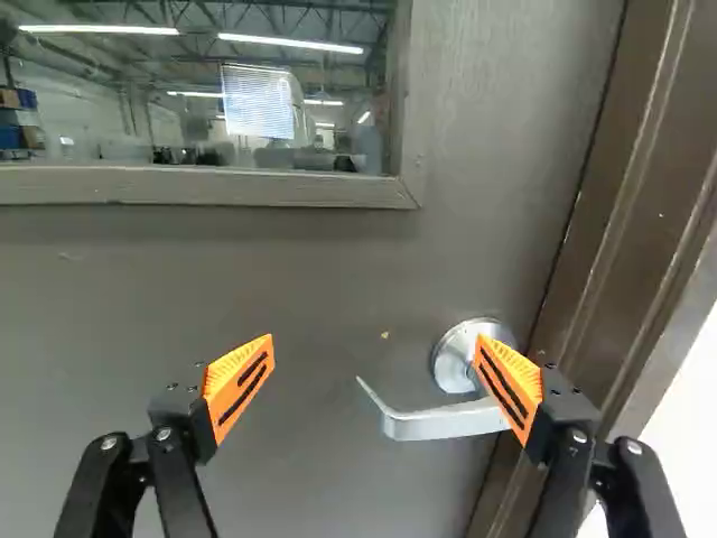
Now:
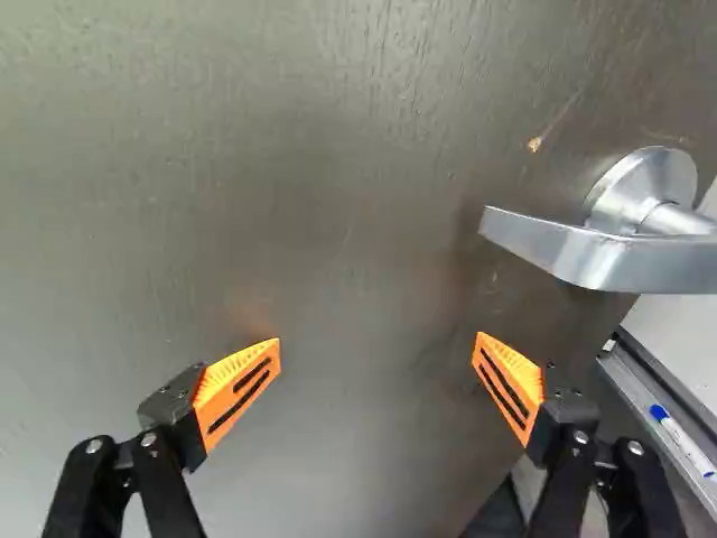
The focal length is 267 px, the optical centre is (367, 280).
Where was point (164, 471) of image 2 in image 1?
on the gripper
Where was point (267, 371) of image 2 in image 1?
[264, 365]
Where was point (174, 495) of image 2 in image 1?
on the gripper
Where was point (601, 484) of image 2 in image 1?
on the gripper
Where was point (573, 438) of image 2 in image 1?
on the gripper
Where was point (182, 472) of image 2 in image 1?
on the gripper
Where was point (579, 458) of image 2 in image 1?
on the gripper
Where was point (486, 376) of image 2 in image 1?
on the gripper
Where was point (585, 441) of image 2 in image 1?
on the gripper
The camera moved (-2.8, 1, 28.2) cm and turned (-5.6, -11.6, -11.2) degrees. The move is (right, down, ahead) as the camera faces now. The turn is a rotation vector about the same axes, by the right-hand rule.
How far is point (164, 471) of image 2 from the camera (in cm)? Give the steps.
In image 1: it moves with the camera, so can't triangulate
Depth ≈ 8.9 cm
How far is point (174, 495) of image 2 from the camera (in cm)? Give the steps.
In image 1: it moves with the camera, so can't triangulate
Depth ≈ 8.2 cm
